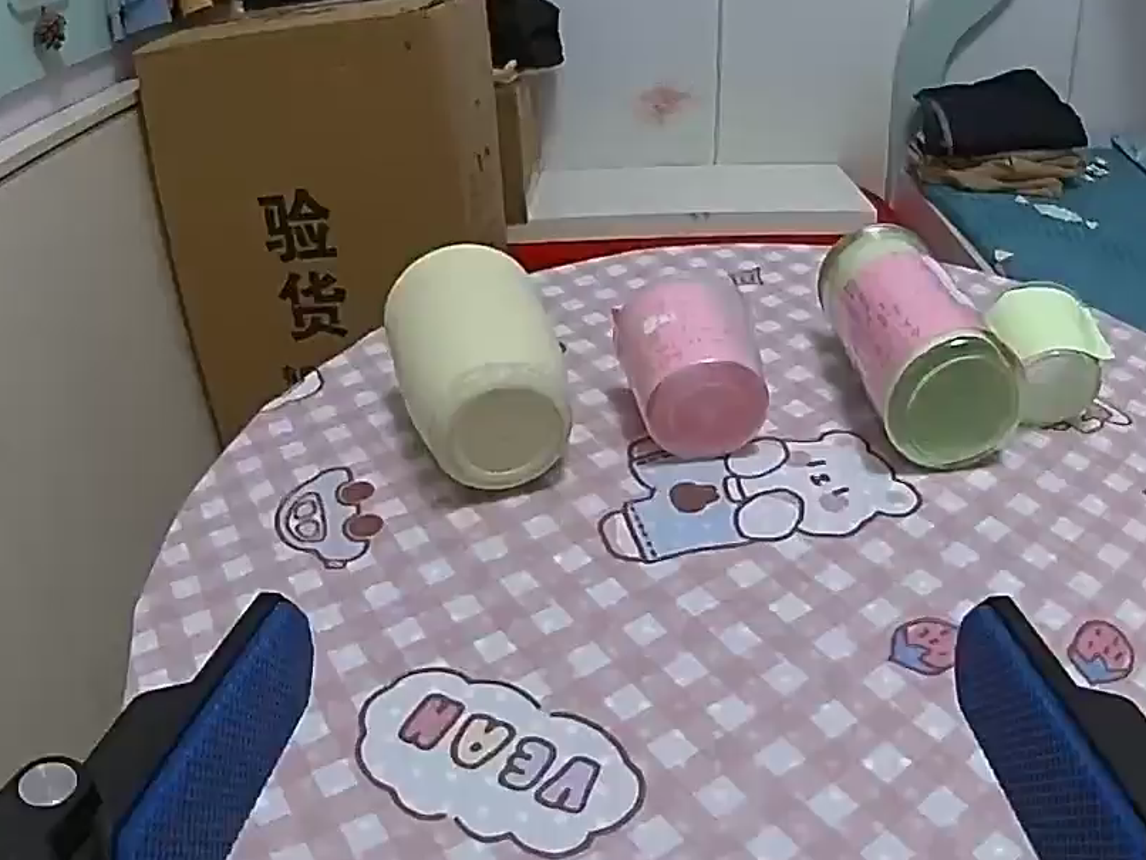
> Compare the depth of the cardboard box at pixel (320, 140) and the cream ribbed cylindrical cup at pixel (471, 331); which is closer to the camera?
Going with the cream ribbed cylindrical cup.
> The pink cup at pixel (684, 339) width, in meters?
Close to 0.058 meters.
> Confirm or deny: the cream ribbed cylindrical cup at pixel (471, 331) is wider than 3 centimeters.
Yes
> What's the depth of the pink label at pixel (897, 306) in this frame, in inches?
Maybe 15.2 inches.
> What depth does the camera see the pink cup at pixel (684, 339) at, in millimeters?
382 millimeters from the camera.
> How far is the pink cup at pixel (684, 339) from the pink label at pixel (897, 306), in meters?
Somewhere around 0.099 meters.
